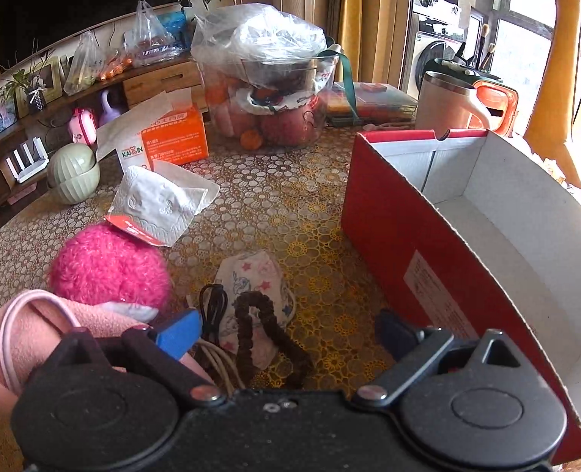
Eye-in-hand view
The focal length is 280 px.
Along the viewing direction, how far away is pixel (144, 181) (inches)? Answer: 12.7
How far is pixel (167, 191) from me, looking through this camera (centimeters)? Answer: 31.9
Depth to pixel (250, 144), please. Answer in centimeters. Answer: 40.4
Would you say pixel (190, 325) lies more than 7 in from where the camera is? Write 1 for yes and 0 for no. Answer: 0
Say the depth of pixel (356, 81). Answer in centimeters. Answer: 147.6
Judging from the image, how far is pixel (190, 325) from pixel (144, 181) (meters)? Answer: 0.269
